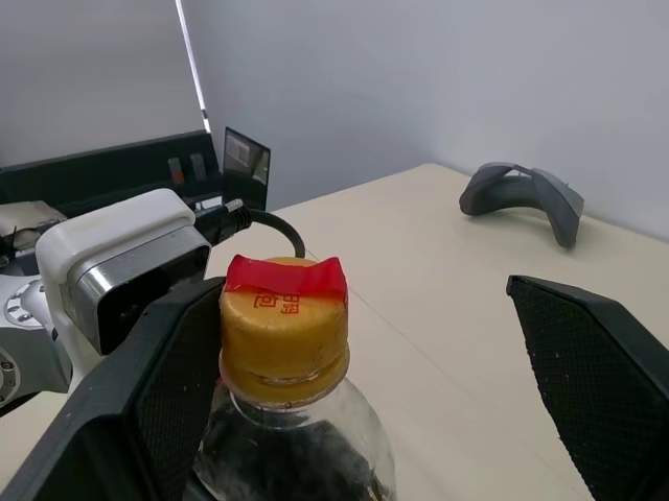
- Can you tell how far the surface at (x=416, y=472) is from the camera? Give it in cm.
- approximately 30.0 centimetres
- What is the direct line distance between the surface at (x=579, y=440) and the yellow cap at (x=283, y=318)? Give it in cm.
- approximately 6.2 centimetres
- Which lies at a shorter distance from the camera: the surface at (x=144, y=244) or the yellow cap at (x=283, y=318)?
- the yellow cap at (x=283, y=318)
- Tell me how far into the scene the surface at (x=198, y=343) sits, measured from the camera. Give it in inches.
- approximately 3.1 inches
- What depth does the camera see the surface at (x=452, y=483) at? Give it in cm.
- approximately 29.0 centimetres
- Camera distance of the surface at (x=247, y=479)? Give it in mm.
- approximately 107 millimetres
